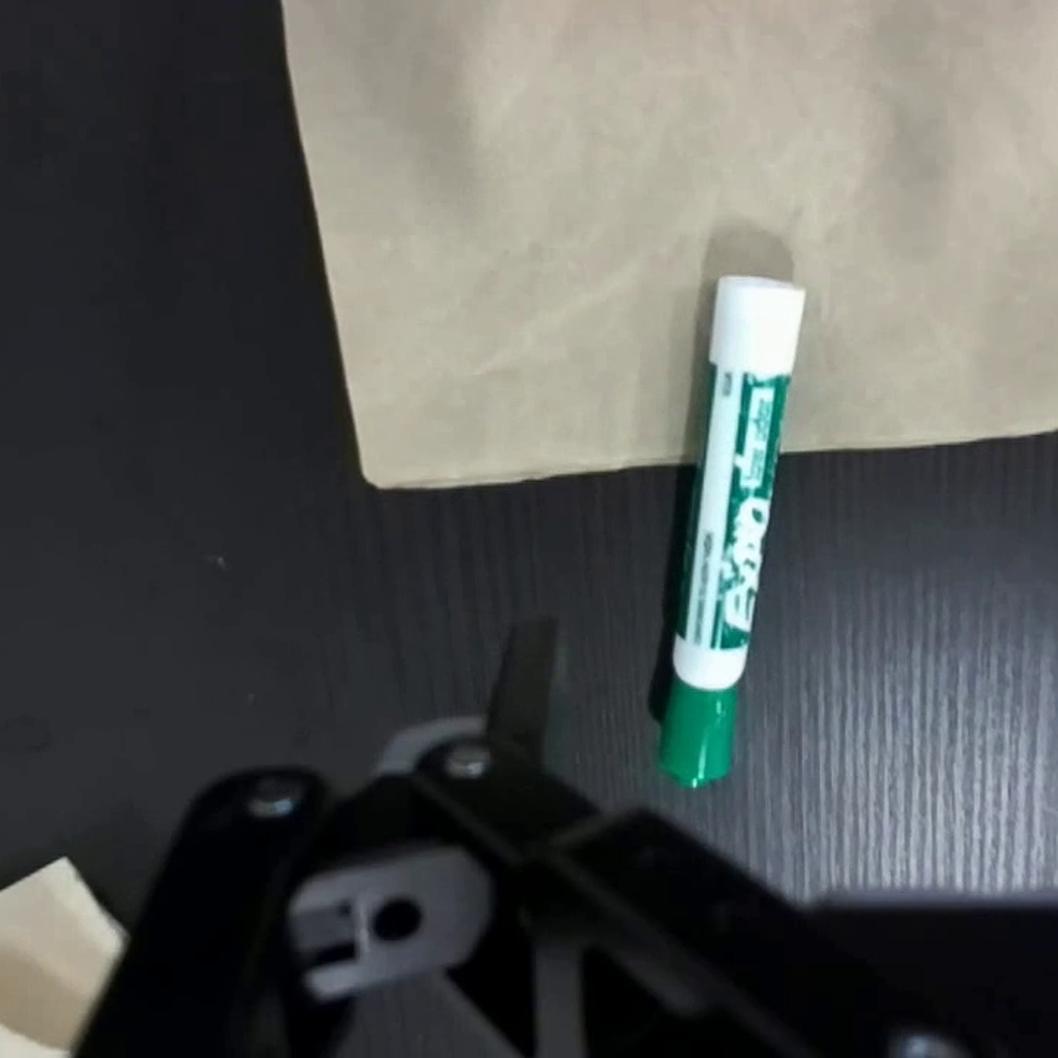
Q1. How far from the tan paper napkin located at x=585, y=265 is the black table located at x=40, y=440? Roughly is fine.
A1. Around 5 inches

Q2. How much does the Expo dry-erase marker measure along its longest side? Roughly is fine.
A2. Around 5 inches

